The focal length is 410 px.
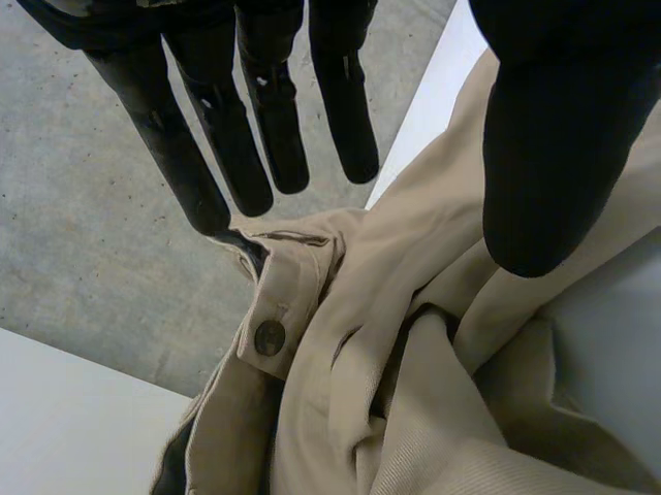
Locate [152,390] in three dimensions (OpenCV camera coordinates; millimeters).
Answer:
(-183, 143, 412)

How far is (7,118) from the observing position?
1.336 feet

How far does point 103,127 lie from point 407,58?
0.376 meters

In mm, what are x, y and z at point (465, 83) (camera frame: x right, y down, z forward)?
(84, -106, 255)

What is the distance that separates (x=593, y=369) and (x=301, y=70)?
18.21 inches

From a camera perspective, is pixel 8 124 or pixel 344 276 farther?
pixel 8 124

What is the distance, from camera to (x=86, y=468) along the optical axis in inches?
11.82

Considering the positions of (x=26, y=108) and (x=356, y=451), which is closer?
(x=356, y=451)

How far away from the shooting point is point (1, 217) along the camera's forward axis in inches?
15.87

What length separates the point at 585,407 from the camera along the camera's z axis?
4.68 inches

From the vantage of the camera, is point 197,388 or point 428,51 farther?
point 428,51

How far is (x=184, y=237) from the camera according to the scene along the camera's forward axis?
44.9cm

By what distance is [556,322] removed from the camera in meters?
0.132

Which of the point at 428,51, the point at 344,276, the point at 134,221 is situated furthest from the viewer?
the point at 428,51

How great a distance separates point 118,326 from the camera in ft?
1.406

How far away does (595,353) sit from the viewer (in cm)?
12.3

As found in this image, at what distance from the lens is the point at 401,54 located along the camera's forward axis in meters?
0.526

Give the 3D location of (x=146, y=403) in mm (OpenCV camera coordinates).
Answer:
(-181, 149, 393)

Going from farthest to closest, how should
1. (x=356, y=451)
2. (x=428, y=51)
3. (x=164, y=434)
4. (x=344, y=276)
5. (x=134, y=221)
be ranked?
1. (x=428, y=51)
2. (x=134, y=221)
3. (x=164, y=434)
4. (x=344, y=276)
5. (x=356, y=451)

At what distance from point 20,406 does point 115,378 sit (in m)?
0.086

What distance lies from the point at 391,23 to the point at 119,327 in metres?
0.495

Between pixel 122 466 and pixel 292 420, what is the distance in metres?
0.222
